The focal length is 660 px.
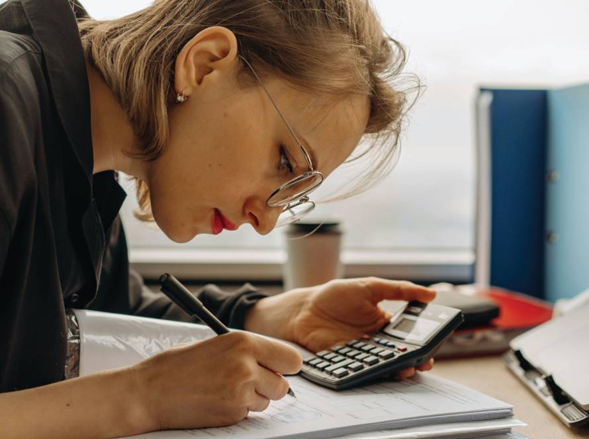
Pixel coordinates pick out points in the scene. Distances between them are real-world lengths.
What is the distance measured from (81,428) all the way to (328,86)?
1.34 feet

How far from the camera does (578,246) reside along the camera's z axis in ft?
3.82

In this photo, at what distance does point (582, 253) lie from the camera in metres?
1.15

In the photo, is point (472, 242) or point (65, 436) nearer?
point (65, 436)

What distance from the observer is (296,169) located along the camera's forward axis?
72 centimetres

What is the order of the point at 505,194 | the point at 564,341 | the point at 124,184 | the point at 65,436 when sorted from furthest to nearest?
the point at 505,194 → the point at 124,184 → the point at 564,341 → the point at 65,436

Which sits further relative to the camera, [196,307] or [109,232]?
[109,232]

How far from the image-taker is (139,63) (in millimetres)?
684

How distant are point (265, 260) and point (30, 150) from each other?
94cm

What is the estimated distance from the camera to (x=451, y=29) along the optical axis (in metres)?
1.38

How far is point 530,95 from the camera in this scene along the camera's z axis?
4.25 feet

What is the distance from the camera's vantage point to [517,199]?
4.30 ft

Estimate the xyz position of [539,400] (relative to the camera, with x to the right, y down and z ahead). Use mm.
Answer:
(282, 209, 758)

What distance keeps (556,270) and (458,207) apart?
304 mm

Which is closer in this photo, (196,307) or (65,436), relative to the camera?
(65,436)

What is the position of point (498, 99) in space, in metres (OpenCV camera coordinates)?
(0.40, -0.24, 1.30)

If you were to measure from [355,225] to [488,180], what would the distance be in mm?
334

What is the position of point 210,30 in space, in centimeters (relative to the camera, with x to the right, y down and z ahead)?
(-9, -19, 66)

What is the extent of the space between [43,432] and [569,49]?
1268 millimetres

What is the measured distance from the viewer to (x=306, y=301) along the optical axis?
2.91 feet

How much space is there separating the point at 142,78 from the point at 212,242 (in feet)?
2.87

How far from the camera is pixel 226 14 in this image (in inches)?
26.9

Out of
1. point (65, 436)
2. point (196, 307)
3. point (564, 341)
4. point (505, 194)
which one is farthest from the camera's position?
point (505, 194)
